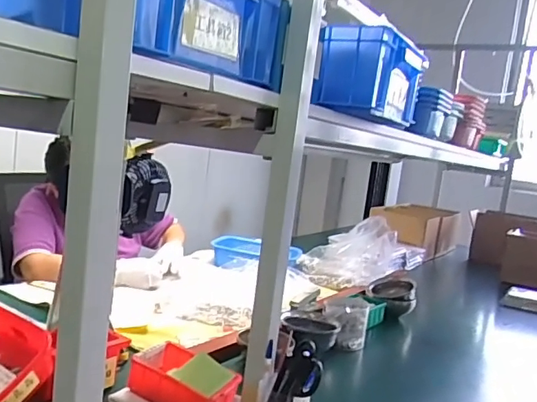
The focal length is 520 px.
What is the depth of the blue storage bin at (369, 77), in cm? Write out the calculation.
Edge pixels: (319, 38), (427, 67)
Real size ≈ 18.8 cm
Apparent size = √((427 − 319)² + (67 − 38)²) = 112 px
Depth = focal length × real size ÷ apparent size = 520 × 18.8 ÷ 112 = 87.3 cm
